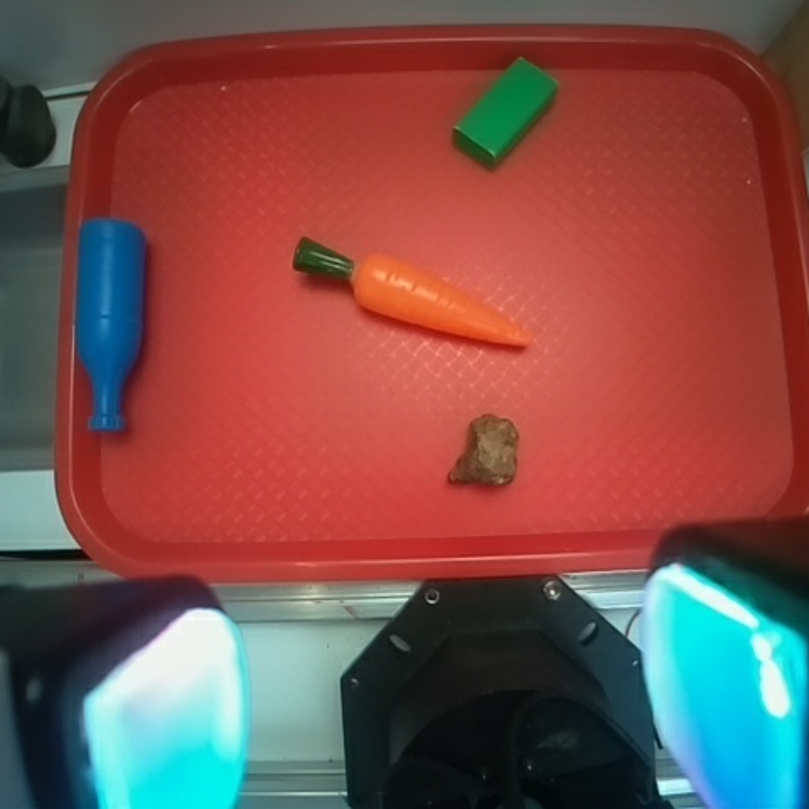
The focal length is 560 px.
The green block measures 3.1 cm across.
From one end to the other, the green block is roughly 6.6 cm.
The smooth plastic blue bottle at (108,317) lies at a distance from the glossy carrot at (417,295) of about 16.0 cm.
